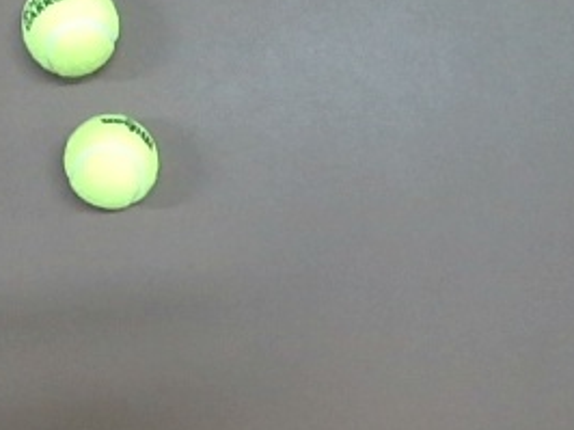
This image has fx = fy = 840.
[request] Camera distance of point (436, 279)? No need to be exact. Tell me briefly.
[reply] Maybe 664 millimetres.
[request] Is point (89, 372) less than 300 millimetres away from where the picture was taken? (Y/N)
[reply] N
[request] What's the z-distance of point (195, 72) from the camera? No need to be exact. Answer in a sentence.
[reply] Point (195, 72) sits about 637 millimetres away.
